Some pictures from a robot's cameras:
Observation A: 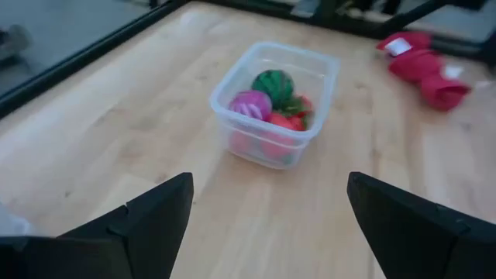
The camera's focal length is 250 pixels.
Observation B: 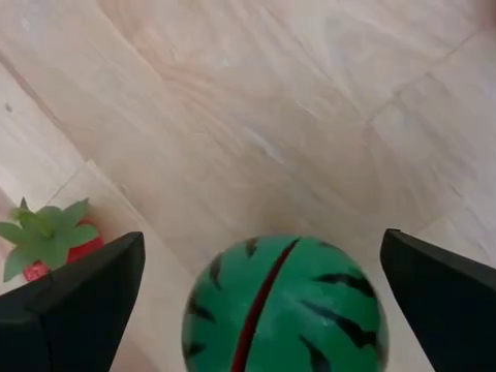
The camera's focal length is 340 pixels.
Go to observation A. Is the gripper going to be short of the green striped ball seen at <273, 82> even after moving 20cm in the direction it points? yes
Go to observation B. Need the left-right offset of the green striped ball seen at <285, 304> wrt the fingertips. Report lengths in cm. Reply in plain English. Maybe 0.5cm to the right.
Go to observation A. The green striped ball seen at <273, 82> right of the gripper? yes
